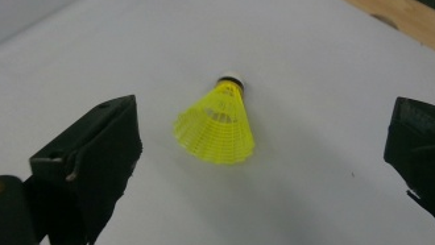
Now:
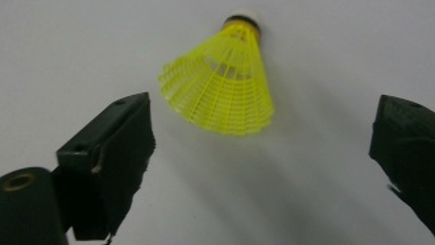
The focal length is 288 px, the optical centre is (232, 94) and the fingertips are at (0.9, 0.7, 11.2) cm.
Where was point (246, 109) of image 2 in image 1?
[234, 144]
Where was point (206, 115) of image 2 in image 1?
[204, 149]
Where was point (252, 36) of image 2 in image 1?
[237, 91]
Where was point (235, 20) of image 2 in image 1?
[224, 80]
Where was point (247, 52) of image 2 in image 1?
[233, 103]
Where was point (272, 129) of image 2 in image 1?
[254, 159]
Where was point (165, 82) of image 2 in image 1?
[177, 125]
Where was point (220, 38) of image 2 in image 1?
[214, 94]
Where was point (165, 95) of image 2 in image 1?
[176, 135]
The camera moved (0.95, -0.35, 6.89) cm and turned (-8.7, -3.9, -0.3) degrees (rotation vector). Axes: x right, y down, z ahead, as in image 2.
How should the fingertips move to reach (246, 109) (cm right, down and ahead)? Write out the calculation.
Match in image 1: (234, 144)
Lens distortion: small
With the camera's turn undone = (234, 144) rotated by (8.7, 3.9, 0.3) degrees = (253, 100)
Disparity in y = 100 - 109 = -9 px, too small to triangulate
Estimated depth ~ 18.0 cm
Right of the camera = (x - centre x) * depth / focal length = (246 - 232) * 18.0 / 288 = 0.9 cm
Down from the camera = (y - centre y) * depth / focal length = (109 - 94) * 18.0 / 288 = 0.9 cm
From the fingertips = (right, down, depth) - fingertips = (0.9, 0.9, 18.0) - (0.9, 0.7, 11.2) = (0.0, 0.2, 6.8) cm
Between the fingers? no
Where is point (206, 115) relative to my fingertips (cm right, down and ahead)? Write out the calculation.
Match in image 1: (204, 149)
Lens distortion: small
With the camera's turn undone = (204, 149) rotated by (8.7, 3.9, 0.3) degrees = (224, 104)
Disparity in x = 224 - 206 = 18 px
Pixels from centre = 224 - 232 = -8 px
Depth = (focal length * move right - pixels from centre * move ahead) / disparity = (288 * 0.95 - (-8) * 6.89) / 18 = (273.6 - (-55.12)) / 18 = 328.72 / 18 = 18.3 cm
Right of the camera = (x - centre x) * depth / focal length = (206 - 232) * 18.3 / 288 = -1.7 cm
Down from the camera = (y - centre y) * depth / focal length = (115 - 94) * 18.3 / 288 = 1.3 cm
From the fingertips = (right, down, depth) - fingertips = (-1.7, 1.3, 18.3) - (0.9, 0.7, 11.2) = (-2.6, 0.6, 7.1) cm
Between the fingers? no
